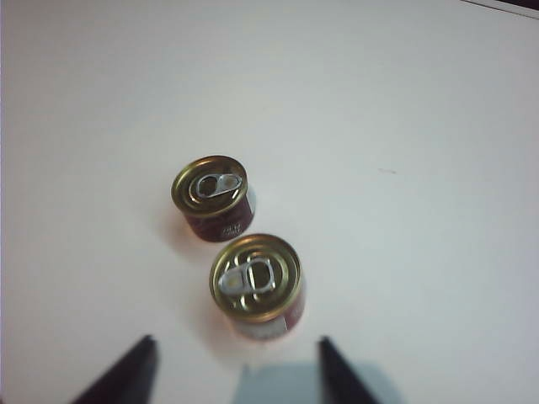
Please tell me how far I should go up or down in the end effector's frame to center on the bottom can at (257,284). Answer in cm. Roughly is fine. It's 7 centimetres down.
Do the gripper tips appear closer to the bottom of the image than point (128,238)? Yes.
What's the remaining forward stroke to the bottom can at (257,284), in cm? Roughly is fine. 10 centimetres or so.
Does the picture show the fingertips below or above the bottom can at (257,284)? The fingertips appear below the bottom can at (257,284) in the picture.
